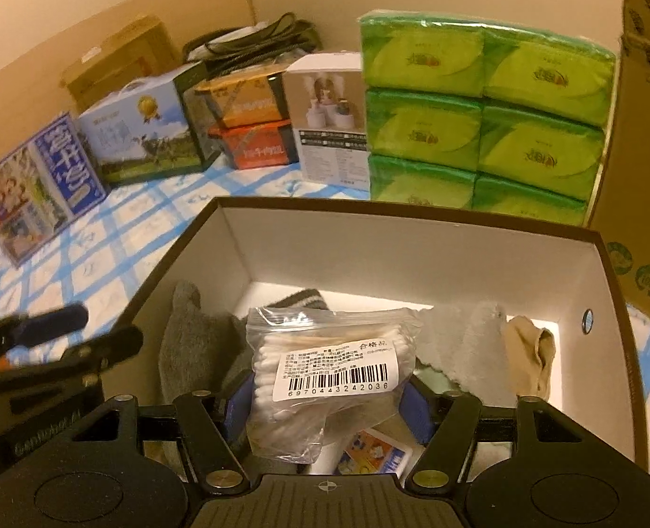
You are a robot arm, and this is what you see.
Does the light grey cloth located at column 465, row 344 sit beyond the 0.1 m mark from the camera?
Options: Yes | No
Yes
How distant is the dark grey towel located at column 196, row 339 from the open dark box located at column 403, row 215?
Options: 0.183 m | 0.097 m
0.183 m
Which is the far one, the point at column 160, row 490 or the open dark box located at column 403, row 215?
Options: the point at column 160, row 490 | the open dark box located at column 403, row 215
the open dark box located at column 403, row 215
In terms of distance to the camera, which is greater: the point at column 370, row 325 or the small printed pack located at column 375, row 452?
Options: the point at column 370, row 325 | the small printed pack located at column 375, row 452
the small printed pack located at column 375, row 452
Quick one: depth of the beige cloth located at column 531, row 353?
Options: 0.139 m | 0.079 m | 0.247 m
0.247 m
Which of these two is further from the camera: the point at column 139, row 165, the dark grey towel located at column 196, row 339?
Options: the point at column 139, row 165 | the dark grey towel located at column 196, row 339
the point at column 139, row 165
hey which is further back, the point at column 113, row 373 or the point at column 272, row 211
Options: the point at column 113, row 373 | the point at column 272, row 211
the point at column 272, row 211
